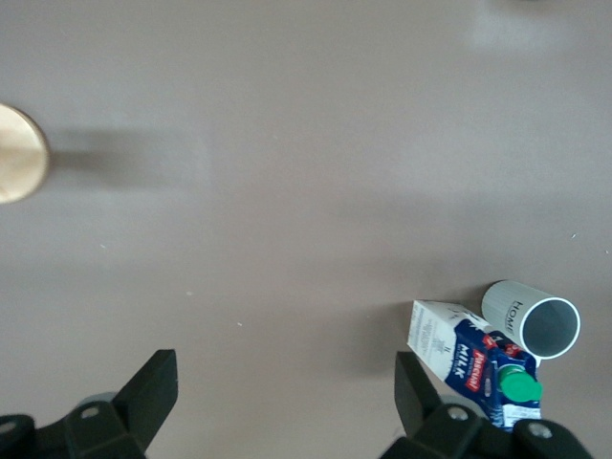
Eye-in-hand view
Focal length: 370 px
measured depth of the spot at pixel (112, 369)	52 cm
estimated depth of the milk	41 cm
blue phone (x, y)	No blue phone visible
